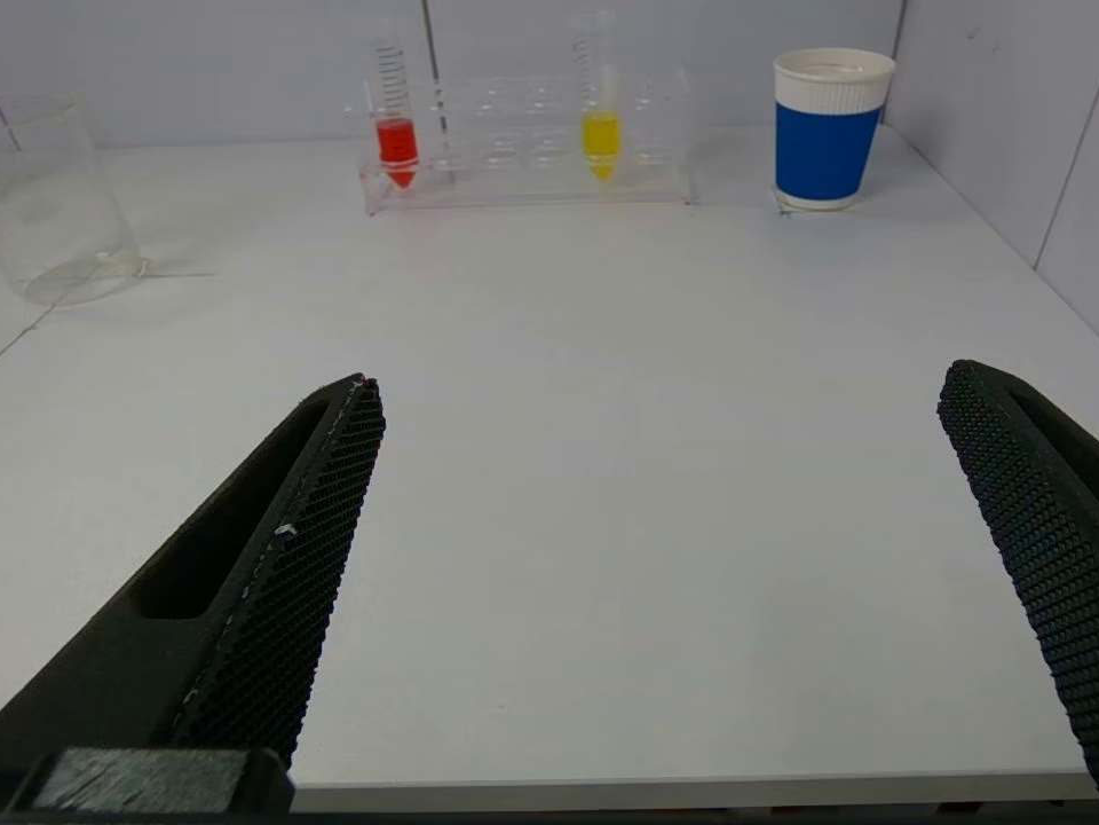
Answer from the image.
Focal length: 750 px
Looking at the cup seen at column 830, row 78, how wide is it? approximately 6.3 centimetres
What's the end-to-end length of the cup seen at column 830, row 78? approximately 11.0 centimetres
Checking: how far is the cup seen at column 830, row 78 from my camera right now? approximately 45.9 centimetres
